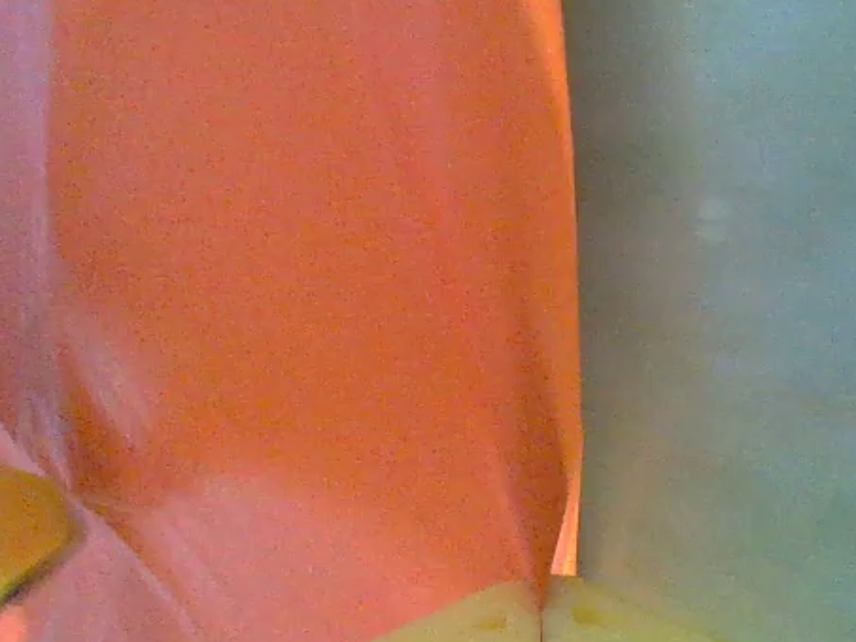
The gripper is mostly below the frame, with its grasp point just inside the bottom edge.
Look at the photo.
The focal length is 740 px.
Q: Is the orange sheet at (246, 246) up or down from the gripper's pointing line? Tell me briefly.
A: Go up.
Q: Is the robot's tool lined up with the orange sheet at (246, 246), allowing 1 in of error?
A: No
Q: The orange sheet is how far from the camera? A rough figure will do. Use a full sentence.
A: From the viewpoint of this photo, the orange sheet is 6 in away.
